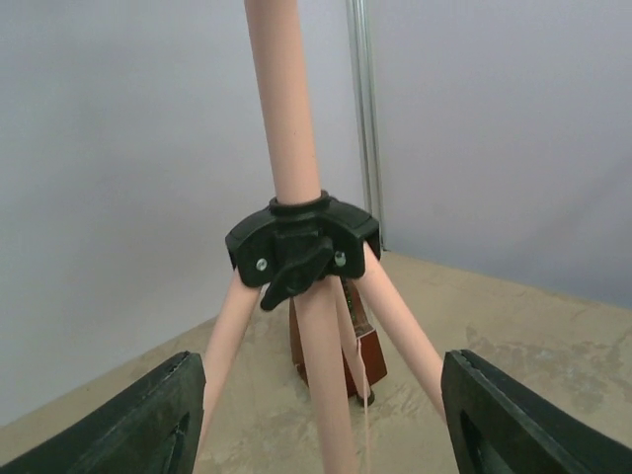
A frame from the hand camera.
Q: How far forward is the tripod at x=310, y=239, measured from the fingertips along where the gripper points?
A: About 63 millimeters.
